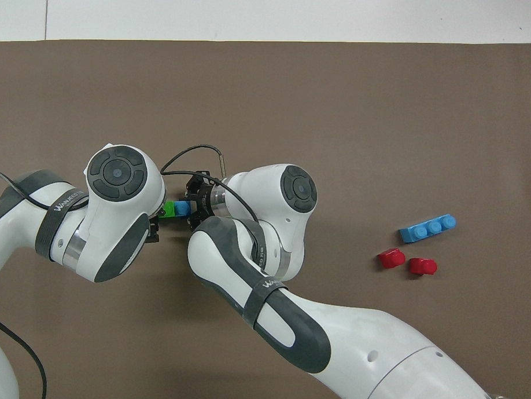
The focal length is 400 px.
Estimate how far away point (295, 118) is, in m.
0.882
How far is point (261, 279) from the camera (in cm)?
47.3
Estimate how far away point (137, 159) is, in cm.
46.9
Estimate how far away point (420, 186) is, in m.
0.860
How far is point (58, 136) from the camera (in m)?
0.877
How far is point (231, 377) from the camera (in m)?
0.816
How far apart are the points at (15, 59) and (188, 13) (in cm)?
40.6
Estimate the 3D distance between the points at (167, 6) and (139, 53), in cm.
13.5
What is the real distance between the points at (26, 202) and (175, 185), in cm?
42.0
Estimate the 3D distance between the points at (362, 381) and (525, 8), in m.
1.001
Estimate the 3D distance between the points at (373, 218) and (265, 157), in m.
0.267
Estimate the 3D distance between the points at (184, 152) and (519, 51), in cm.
79.3
